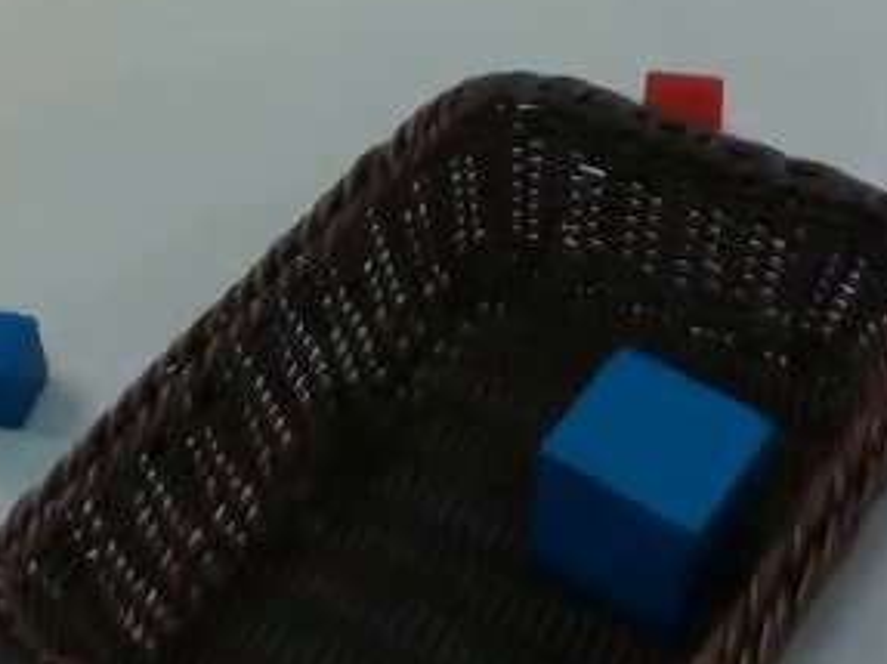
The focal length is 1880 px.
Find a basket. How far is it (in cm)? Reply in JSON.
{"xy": [251, 335], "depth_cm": 55.3}
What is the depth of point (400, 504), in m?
0.576
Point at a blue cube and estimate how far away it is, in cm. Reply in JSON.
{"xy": [647, 480], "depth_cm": 50.8}
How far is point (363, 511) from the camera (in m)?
0.575
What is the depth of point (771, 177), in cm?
59.4
